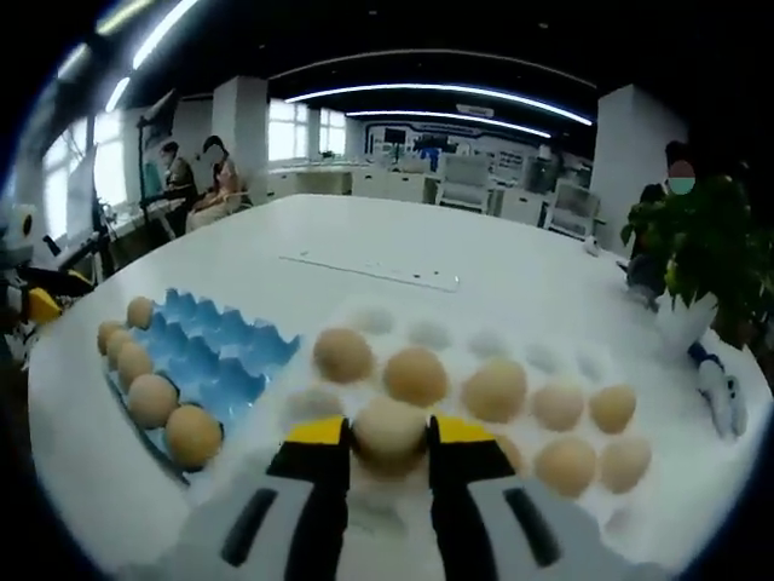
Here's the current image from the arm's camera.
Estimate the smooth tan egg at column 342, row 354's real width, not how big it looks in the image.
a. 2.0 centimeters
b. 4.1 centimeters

b

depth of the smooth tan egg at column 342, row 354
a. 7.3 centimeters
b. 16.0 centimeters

b

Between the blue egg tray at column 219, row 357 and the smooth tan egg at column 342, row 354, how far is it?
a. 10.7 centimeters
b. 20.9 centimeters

a

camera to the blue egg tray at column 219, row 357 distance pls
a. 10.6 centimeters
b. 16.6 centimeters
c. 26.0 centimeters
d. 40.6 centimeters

b

